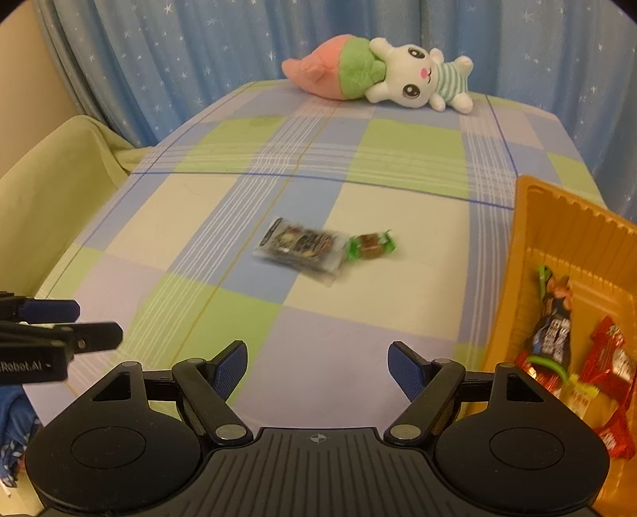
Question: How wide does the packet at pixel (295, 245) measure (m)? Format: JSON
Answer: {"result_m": 0.038}

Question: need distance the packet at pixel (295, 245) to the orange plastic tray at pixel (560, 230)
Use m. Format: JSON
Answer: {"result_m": 0.259}

